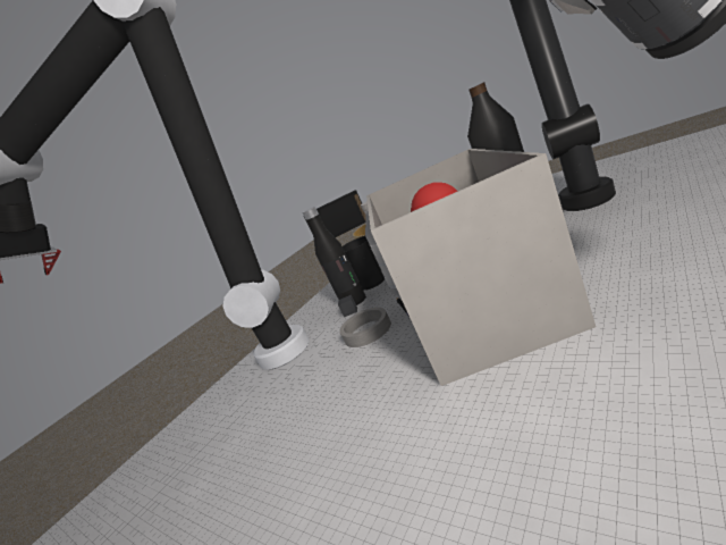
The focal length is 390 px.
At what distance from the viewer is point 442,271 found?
45.2 centimetres

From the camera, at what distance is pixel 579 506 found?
302mm

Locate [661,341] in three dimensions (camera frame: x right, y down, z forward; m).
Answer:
(0.313, 0.072, 0.413)

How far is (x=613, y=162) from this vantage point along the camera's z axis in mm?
997

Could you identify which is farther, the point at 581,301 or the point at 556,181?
the point at 556,181

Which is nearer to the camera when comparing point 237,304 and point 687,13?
point 687,13

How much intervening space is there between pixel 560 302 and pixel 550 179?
14.5cm

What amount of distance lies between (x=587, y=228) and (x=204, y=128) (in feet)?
2.29

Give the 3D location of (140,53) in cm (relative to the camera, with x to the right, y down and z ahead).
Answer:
(-34.1, -33.4, 60.3)

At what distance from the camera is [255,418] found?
0.62 metres

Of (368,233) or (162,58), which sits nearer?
(162,58)

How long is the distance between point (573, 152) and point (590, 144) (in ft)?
0.12

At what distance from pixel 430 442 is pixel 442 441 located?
0.01 meters

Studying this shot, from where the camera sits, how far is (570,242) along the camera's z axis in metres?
0.44

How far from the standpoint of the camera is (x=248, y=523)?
1.411 ft

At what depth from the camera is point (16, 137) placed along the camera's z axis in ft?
2.13

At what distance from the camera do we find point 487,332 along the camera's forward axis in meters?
0.48
